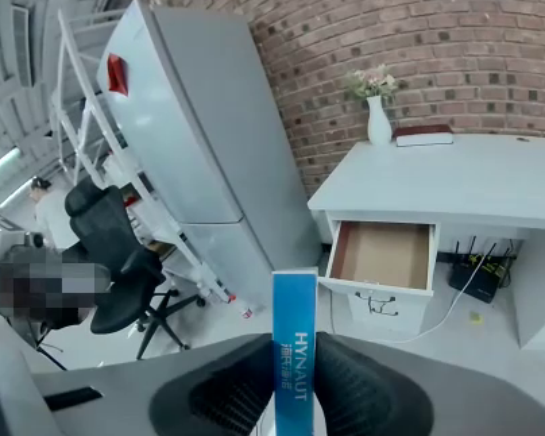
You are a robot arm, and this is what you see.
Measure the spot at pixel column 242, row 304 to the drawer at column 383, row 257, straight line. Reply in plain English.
Around 1061 mm, point to point.

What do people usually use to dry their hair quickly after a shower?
A hair dryer

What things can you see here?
There is a fridge, a desk with drawers, a vase of flowers, an office chair, a router, a brick wall, a person and a blue box in the gripper.

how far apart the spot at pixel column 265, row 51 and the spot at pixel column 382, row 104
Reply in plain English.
The distance is about 681 mm.

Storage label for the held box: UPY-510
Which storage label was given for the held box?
The storage label given for the held box is UPY-510.

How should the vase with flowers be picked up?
Gently, keeping it upright

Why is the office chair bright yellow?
The office chair isn't yellow; it's black.

